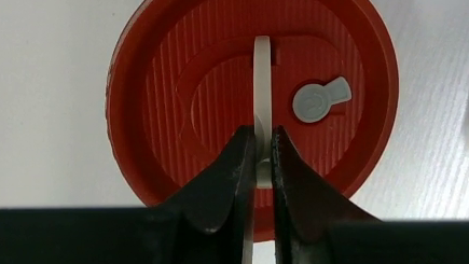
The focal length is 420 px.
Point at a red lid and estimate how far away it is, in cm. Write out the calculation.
Location: (180, 81)
Edges: (108, 82), (395, 69)
Size in the image = √((395 - 108)² + (82 - 69)²) = 287 px
Real size ≈ 10.8 cm
Depth = focal length × real size / size in the image = 420 × 10.8 / 287 = 15.8 cm
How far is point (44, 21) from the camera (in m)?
0.237
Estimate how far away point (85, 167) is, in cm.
25.2
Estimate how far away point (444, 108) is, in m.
0.209
